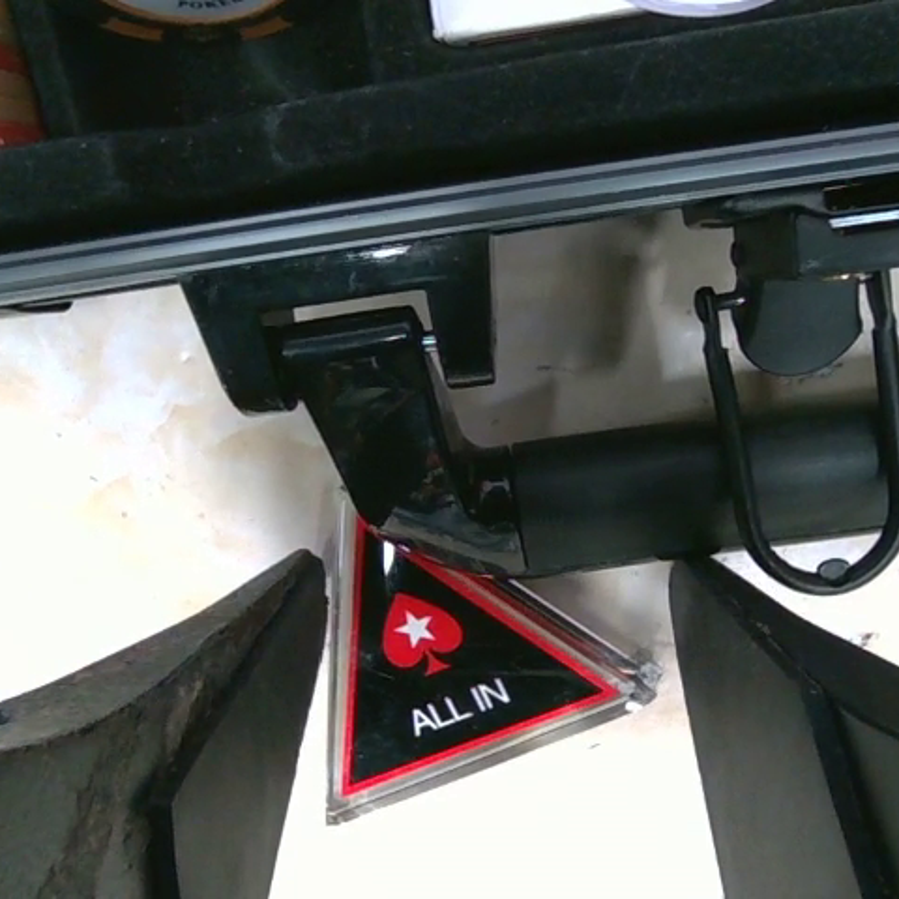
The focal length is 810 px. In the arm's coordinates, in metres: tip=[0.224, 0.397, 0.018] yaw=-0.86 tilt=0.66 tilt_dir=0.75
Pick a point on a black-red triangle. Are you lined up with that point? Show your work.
Black-red triangle: at (508, 684)
Going straight down, the gripper lands at: (501, 566)
Error right in the image ≈ 0.001 m
Error up in the image ≈ -0.022 m
Image right, in the arm's axes = (cos(yaw), sin(yaw)) = (cos(-0.86), sin(-0.86)) = (0.652, -0.758)
Image up, in the arm's axes = (-sin(yaw), cos(yaw)) = (0.758, 0.652)
Move = error right × image right + error up × image up = 0.001 × (0.652, -0.758) + (-0.022) × (0.758, 0.652) = (-0.016, -0.015) m
New position = tip + move = (0.224, 0.397) + (-0.016, -0.015) = (0.208, 0.382) m
Length of the move = √((-0.016)² + (-0.015)²) = 0.022 m
Lined up (within 0.02 m)? 0.022 ≥ 0.02, so no
